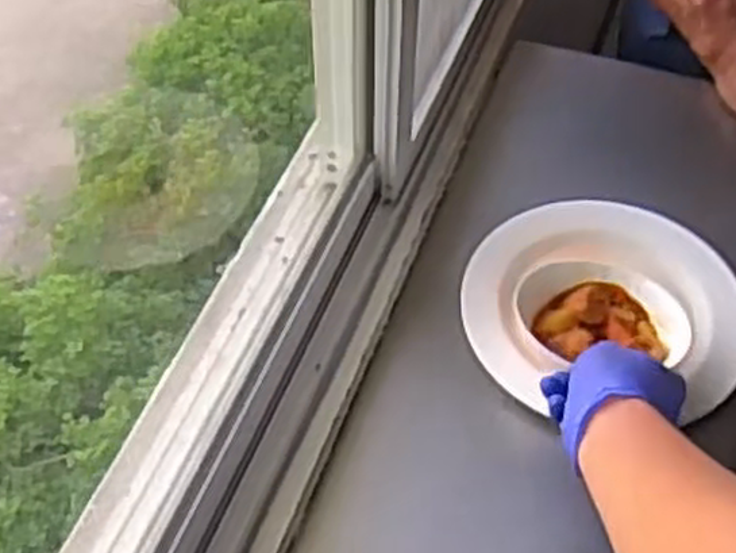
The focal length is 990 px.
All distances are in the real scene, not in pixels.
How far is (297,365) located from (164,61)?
165.6cm

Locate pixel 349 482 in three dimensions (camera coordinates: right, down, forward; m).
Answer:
(-0.016, 0.175, 0.845)

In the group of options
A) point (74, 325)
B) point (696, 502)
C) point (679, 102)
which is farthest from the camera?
point (74, 325)

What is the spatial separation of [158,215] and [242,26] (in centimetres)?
51.6

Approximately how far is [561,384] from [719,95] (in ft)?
1.48

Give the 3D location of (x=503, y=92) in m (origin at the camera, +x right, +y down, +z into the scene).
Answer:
(0.142, -0.194, 1.045)

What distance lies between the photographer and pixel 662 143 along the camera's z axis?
103.1 cm

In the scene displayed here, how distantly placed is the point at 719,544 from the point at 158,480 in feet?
1.43

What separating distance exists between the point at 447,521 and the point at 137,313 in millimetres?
1368

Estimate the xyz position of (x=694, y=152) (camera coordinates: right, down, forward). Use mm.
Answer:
(333, -127, 1024)

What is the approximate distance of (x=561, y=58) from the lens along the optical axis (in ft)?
3.45

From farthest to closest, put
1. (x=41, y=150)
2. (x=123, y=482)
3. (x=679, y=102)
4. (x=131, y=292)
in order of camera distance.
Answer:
(x=41, y=150) > (x=131, y=292) > (x=679, y=102) > (x=123, y=482)

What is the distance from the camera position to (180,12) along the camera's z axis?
2412mm

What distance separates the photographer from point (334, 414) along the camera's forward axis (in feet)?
2.62

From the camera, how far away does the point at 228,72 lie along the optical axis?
2.23 metres

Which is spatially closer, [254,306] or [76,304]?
[254,306]

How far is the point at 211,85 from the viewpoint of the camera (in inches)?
87.26

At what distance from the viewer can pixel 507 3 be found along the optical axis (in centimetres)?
106.3

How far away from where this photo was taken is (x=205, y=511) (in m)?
0.71

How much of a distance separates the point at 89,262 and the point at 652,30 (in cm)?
137.7

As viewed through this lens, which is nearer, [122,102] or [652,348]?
[652,348]

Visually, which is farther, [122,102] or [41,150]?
[41,150]

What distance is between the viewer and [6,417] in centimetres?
171.9
